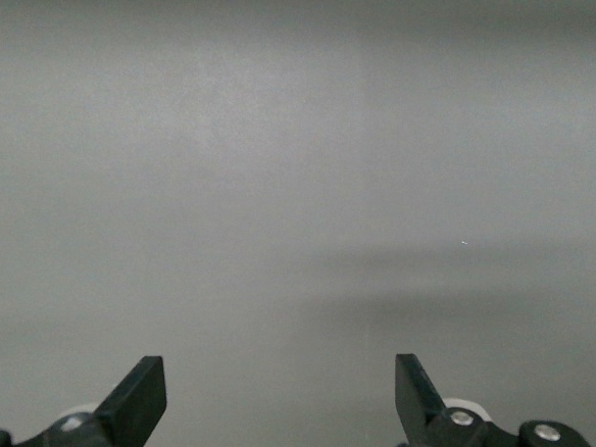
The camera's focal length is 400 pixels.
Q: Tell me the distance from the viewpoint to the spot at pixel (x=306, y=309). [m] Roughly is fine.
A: 0.56 metres
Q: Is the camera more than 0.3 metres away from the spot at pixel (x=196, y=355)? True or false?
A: true
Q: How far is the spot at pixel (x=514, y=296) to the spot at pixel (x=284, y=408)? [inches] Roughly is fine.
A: 15 inches
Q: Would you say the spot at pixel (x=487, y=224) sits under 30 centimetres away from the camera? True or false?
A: false
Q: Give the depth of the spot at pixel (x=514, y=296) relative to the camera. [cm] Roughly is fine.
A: 55 centimetres
